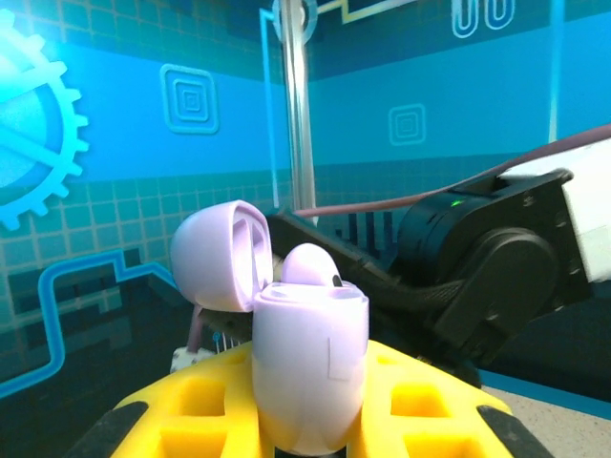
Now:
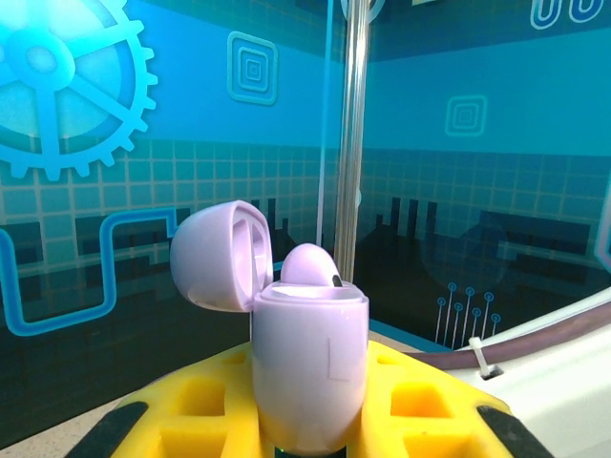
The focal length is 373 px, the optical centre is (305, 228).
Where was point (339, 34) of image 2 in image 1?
[276, 57]
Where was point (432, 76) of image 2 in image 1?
[371, 90]
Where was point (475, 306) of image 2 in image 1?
hidden
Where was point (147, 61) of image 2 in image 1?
[74, 103]
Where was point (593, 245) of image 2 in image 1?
hidden
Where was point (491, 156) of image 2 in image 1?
[435, 162]
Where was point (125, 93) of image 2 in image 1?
[53, 138]
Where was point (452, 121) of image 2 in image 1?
[395, 131]
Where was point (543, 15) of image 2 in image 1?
[463, 25]
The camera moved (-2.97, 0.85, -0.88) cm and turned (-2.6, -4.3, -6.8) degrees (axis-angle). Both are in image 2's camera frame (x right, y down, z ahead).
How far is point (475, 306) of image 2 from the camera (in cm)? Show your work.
Match in image 1: hidden, so can't triangulate
Estimated depth ≈ 74.1 cm
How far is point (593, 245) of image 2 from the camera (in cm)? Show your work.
Match in image 1: hidden, so can't triangulate
Estimated depth ≈ 59.7 cm
